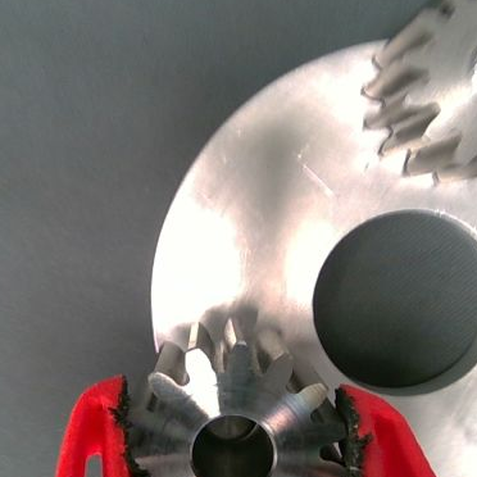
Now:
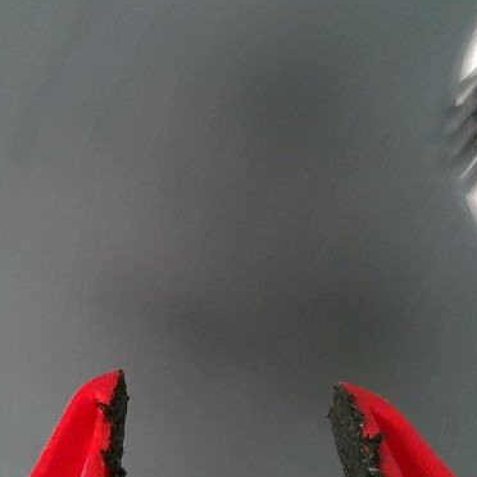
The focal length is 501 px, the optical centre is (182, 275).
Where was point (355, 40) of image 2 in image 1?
[86, 357]
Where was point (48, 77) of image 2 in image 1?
out of view
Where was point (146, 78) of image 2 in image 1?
out of view
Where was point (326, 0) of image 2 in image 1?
[43, 330]
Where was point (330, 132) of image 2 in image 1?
hidden
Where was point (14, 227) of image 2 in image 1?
out of view
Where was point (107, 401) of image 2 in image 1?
on the gripper
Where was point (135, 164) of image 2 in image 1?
out of view
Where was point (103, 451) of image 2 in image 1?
on the gripper
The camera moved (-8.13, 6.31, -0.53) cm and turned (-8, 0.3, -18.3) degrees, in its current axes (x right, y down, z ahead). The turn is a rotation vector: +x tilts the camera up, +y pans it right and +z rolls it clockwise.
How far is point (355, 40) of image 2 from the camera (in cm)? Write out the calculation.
Match in image 1: (86, 357)
Lens distortion: small
With the camera's turn undone = (86, 357) rotated by (8, -0.3, 18.3) degrees = (74, 253)
Parallax in x = 74 − 355 = -281 px
Pixels from centre = 74 − 182 = -108 px
Depth = (focal length × move right − pixels from centre × move ahead) / parallax = (501 × (-8.13) − (-108) × (-0.53)) / (-281) = (-4073.13 − 57.24) / (-281) = -4130.37 / (-281) = 14.7 cm
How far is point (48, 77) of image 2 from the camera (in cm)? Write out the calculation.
Match in image 1: out of view, so can't triangulate
Depth ≈ 15.4 cm
